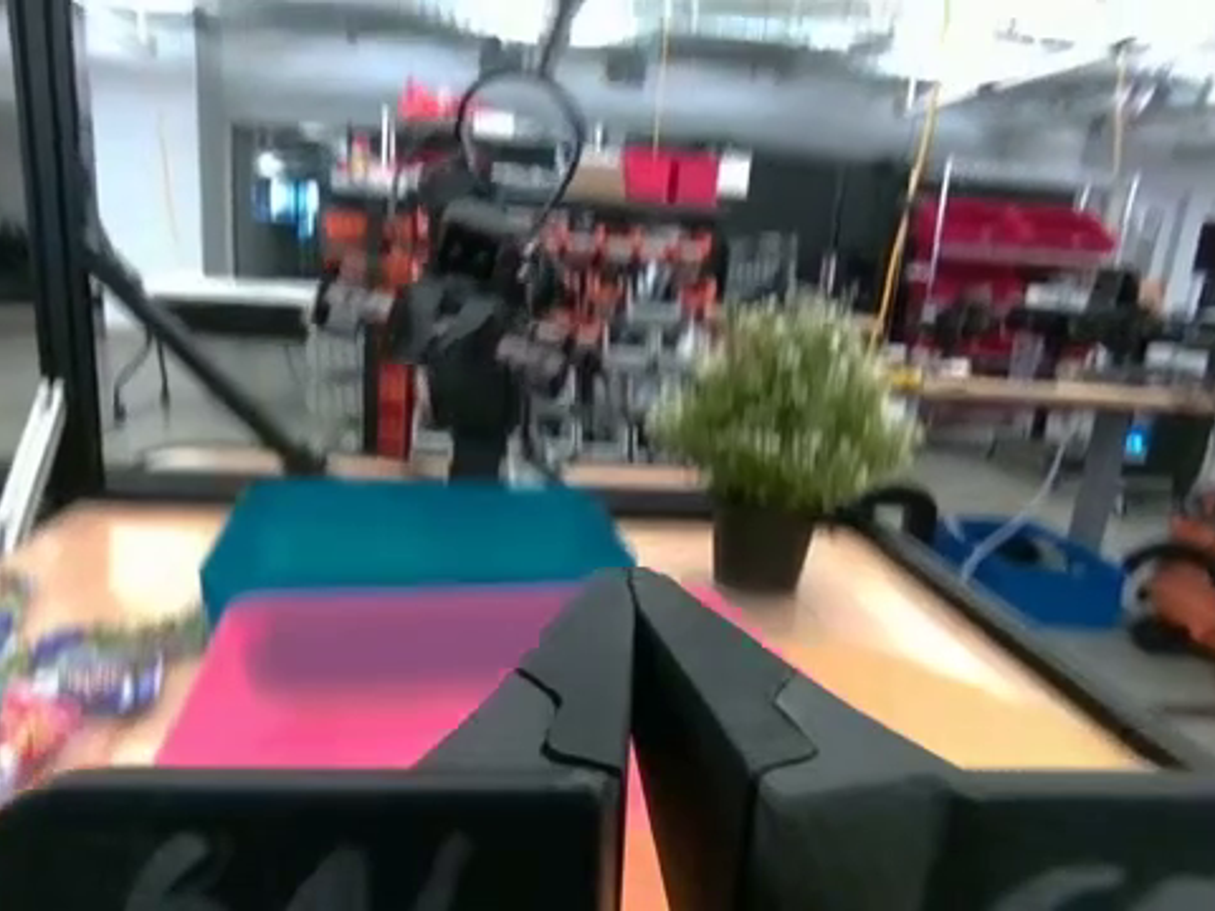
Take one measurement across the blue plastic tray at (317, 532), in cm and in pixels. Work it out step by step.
True span: about 28.0 cm
Opposite edges: (211, 553), (604, 511)
Span in pixels = sqrt((604 - 211)^2 + (553 - 511)^2) = 395 px
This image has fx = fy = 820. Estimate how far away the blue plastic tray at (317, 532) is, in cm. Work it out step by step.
Distance from the camera = focal length * true span / span in pixels = 820 * 28.0 / 395 = 58.1 cm
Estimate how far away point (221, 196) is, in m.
3.989
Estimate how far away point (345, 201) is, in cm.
243.2
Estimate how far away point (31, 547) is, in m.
0.628
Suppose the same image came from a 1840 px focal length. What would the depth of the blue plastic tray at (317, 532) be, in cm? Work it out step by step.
Distance from the camera = focal length * true span / span in pixels = 1840 * 28.0 / 395 = 130.4 cm
